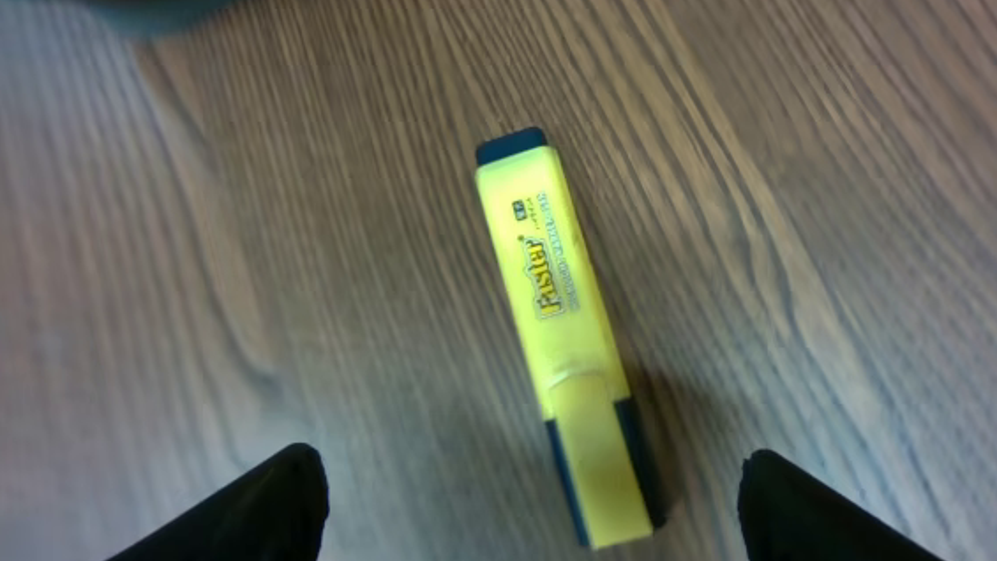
Roughly how long would you say the yellow highlighter is?
1: 25.3cm 2: 2.4cm 3: 5.3cm 4: 11.5cm
Answer:
4: 11.5cm
What depth would a depth sensor at the camera report for the yellow highlighter?
1: 14.3cm 2: 7.8cm 3: 4.2cm
Answer:
1: 14.3cm
I need the width of the yellow highlighter.
Answer:
2.4cm.
